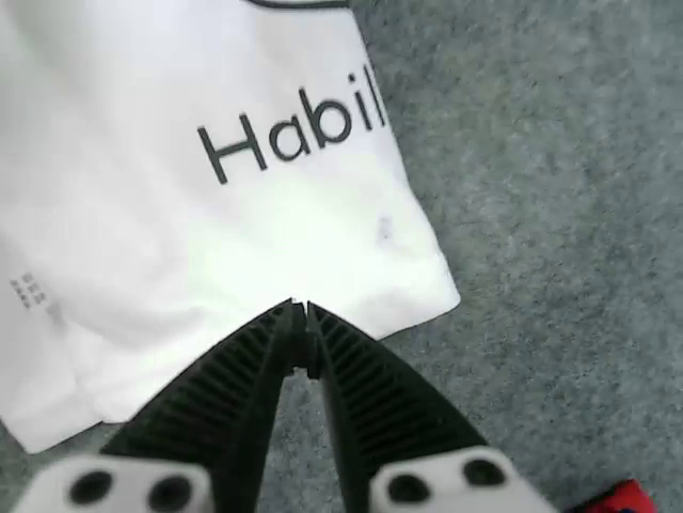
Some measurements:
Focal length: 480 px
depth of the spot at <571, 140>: 184 mm
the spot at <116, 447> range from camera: 84 mm
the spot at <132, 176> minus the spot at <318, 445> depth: -36 mm
